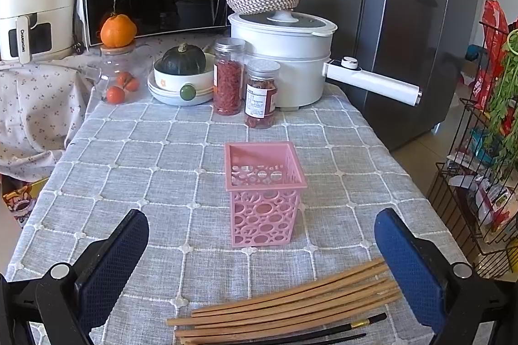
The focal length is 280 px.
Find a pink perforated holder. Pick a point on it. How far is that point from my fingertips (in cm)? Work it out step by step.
Where the fingertips would meet: at (262, 208), depth ≈ 13.1 cm
Pink perforated holder: at (264, 193), depth ≈ 26.9 cm
Ahead = object depth - fingertip depth = 26.9 - 13.1 = 13.8 cm
Right of the fingertips ≈ 0.1 cm
Down from the fingertips ≈ 2.2 cm
Distance = sqrt(ahead^2 + right^2 + down^2) = sqrt(13.8^2 + 0.1^2 + 2.2^2) = 14.0 cm
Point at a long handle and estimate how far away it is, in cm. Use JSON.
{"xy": [377, 83], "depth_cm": 53.0}
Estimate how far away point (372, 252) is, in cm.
30.8
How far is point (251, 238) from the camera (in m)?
0.31
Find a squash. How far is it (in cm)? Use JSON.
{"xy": [181, 70], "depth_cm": 56.1}
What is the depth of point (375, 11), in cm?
61.6
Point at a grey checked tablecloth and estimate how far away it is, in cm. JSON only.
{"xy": [172, 165], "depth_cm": 42.6}
